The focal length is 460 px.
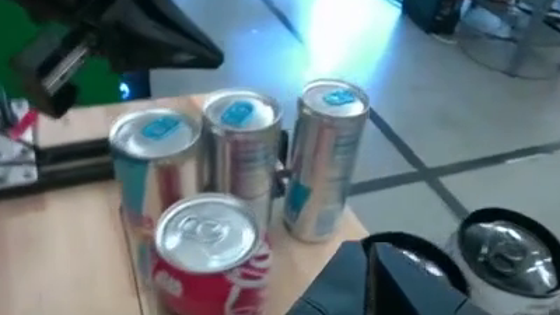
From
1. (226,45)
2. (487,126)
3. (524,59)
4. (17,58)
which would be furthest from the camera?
(524,59)

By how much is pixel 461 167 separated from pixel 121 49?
6.905 feet

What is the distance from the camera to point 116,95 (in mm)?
1647

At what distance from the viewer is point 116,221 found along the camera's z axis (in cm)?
60.1

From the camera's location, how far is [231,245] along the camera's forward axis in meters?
0.234

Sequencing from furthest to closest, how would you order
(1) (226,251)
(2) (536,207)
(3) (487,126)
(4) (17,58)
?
(3) (487,126) → (2) (536,207) → (4) (17,58) → (1) (226,251)

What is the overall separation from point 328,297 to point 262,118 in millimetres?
242

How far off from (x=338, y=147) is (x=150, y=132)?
13.0cm

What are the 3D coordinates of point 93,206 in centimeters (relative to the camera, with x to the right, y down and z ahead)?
(-24.0, 6.5, 61.8)

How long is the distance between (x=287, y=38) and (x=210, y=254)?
3063 mm

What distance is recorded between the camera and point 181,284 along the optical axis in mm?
224

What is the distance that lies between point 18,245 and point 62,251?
0.050 metres

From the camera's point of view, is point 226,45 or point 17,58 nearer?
point 17,58

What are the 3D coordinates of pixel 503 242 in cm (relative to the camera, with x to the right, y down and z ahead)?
(10.6, 4.0, 20.4)

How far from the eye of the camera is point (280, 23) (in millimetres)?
3378

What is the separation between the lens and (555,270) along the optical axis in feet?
0.631

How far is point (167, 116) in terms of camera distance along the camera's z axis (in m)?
0.300

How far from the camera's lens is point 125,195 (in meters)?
0.294

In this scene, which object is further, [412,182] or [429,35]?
[429,35]

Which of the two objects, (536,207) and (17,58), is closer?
(17,58)

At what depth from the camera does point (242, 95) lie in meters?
0.328

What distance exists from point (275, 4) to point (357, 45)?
0.822m

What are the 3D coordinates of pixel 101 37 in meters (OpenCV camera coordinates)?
(-0.120, -0.082, 0.332)
